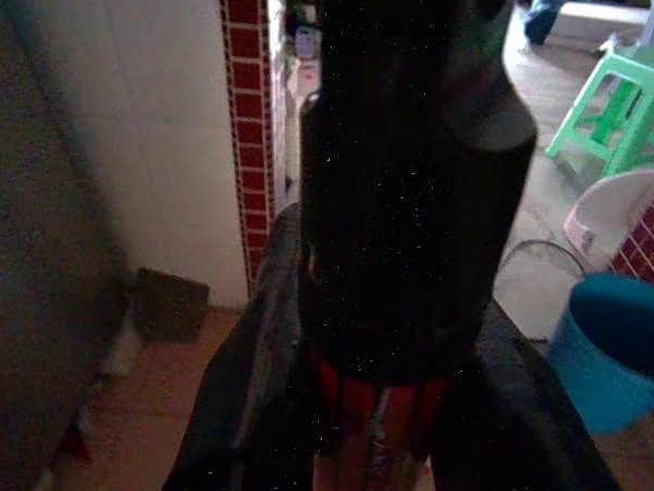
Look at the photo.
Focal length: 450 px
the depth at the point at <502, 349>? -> 67mm
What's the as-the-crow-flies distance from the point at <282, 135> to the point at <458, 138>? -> 863mm
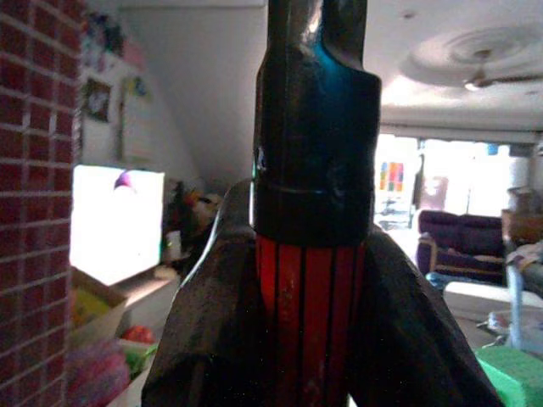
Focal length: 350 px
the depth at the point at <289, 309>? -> 61mm
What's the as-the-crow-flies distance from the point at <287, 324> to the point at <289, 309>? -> 3mm
